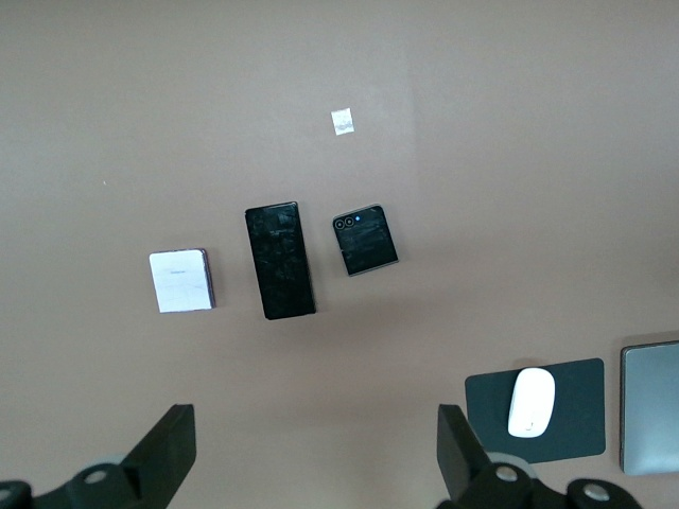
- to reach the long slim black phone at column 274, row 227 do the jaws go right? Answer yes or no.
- no
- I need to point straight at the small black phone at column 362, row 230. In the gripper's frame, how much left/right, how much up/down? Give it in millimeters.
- 36 millimeters to the right, 66 millimeters up
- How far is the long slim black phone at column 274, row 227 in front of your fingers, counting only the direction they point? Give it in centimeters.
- 39.7 centimeters
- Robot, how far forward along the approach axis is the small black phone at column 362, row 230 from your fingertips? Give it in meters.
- 0.401 meters
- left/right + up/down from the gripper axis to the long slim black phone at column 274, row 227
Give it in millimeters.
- 83 millimeters to the left, 70 millimeters up
